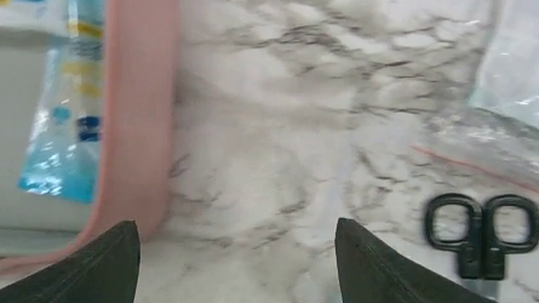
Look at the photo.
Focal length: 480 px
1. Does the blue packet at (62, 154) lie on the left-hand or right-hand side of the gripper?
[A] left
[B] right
[A] left
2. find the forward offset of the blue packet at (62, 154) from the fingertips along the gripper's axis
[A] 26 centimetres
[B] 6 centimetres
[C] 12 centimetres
[C] 12 centimetres
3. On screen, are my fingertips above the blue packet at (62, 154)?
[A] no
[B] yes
[A] no
